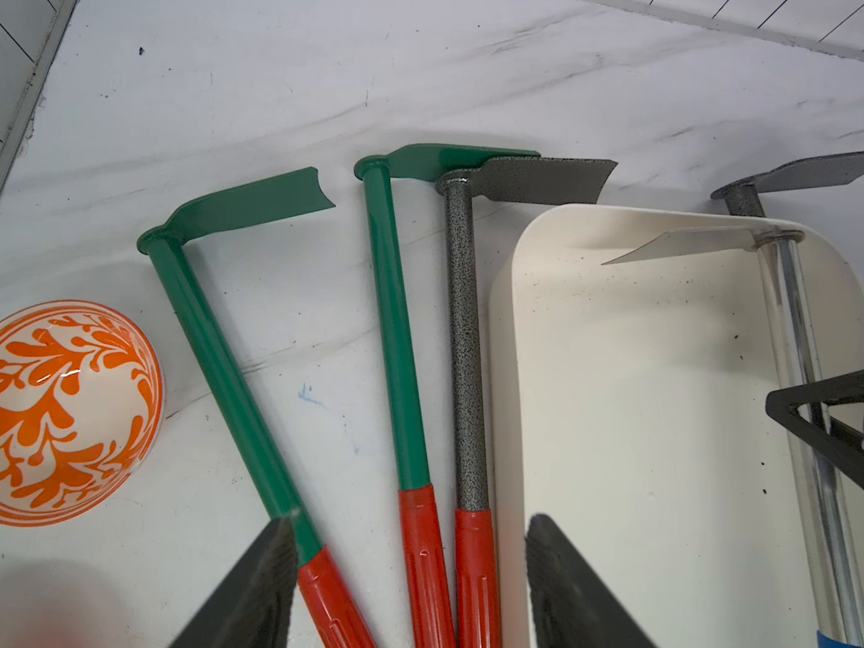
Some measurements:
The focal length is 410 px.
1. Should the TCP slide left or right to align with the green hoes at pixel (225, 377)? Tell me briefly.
Left, judging by the image.
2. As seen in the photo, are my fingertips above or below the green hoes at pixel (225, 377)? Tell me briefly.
The fingertips appear below the green hoes at pixel (225, 377) in the photo.
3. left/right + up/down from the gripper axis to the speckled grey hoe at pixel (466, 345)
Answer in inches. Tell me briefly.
You'd move 2.1 in right and 2.9 in down.
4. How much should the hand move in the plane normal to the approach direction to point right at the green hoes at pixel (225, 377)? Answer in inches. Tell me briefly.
It's 4.3 in left and 3.0 in down.
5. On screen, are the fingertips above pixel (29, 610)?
Yes.
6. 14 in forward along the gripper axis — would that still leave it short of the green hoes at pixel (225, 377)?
No
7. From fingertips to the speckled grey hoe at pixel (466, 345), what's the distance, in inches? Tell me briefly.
8.3 in away.
